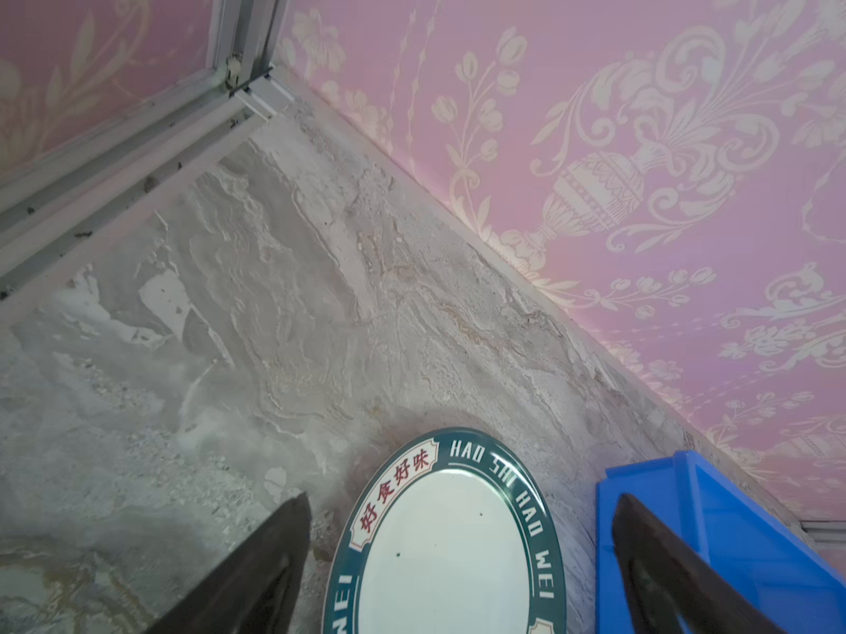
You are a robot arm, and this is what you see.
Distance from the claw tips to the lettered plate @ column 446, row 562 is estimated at 17.5 centimeters.
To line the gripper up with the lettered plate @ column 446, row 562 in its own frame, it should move 0.9 centimeters to the left and 15.6 centimeters down.
